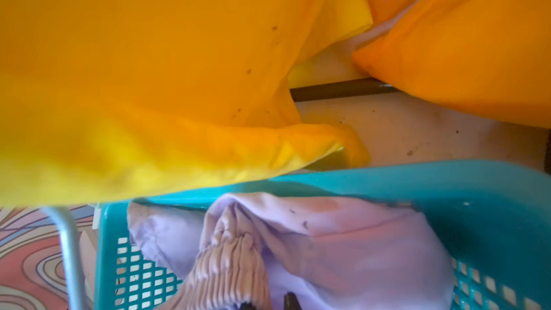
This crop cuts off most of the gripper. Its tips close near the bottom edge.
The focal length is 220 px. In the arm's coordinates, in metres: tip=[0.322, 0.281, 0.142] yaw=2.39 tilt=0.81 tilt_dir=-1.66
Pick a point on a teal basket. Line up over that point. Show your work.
Teal basket: pixel (489, 202)
Where the gripper would land: (272, 306)
Offset right in the picture ≈ 0.078 m
Offset up in the picture ≈ 0.041 m
Picture right, in the arm's axes = (cos(yaw), sin(yaw)) = (cos(2.39), sin(2.39)) = (-0.731, 0.683)
Picture up, in the arm's axes = (-sin(yaw), cos(yaw)) = (-0.683, -0.731)
Move = offset right × picture right + offset up × picture up = 0.078 × (-0.731, 0.683) + 0.041 × (-0.683, -0.731) = (-0.085, 0.023) m
New position = tip + move = (0.322, 0.281) + (-0.085, 0.023) = (0.237, 0.304) m
Length of the move = √((-0.085)² + 0.023²) = 0.088 m
Already lined up (within 0.02 m)? 0.088 ≥ 0.02, so no
